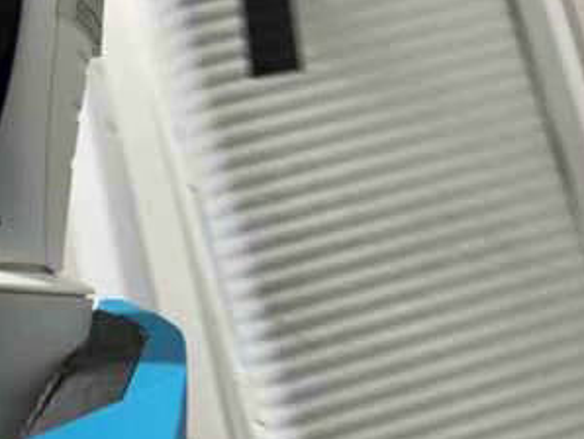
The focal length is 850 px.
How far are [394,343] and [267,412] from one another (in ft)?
0.167

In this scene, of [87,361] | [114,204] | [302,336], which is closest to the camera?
[87,361]

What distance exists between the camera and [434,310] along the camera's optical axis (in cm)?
29.6

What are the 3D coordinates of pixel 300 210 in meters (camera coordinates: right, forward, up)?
(0.003, 0.297, 0.003)

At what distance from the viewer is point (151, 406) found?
0.309ft

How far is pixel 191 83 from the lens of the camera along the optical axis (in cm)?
30.4

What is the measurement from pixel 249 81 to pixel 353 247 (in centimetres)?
6.9

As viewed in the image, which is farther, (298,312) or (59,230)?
(298,312)

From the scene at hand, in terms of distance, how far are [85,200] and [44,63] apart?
250 millimetres

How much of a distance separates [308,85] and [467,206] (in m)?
0.070

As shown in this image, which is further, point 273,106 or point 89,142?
point 89,142

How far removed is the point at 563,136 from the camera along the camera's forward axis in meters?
0.311

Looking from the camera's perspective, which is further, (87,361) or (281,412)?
(281,412)

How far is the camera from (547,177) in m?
0.307

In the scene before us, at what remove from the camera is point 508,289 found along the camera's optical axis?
300 mm

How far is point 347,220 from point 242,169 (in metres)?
0.041

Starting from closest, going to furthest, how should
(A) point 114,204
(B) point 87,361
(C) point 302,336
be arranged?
(B) point 87,361
(C) point 302,336
(A) point 114,204

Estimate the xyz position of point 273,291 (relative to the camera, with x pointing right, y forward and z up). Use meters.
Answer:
(-0.006, 0.294, -0.025)

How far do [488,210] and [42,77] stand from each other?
0.717 ft

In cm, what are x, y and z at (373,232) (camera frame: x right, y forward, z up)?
(2.8, 29.8, -0.5)

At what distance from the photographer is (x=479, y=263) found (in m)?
0.300

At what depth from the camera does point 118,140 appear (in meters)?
0.389

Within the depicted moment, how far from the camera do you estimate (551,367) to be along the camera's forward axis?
0.298 metres
